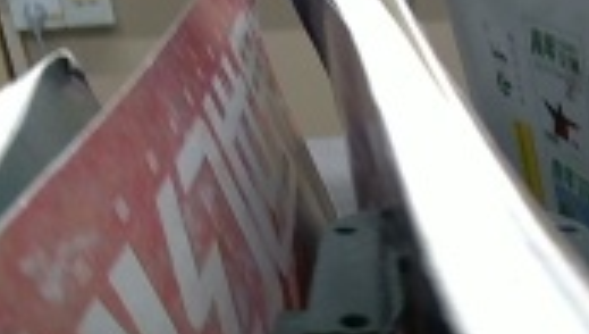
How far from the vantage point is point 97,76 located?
1.433 m

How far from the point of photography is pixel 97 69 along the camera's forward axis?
142.9 cm

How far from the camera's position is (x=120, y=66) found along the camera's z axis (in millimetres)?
1426

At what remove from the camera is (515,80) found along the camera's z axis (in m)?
0.193

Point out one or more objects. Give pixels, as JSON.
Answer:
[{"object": "red-and-white book", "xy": [131, 305]}, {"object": "dark book", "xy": [471, 322]}]
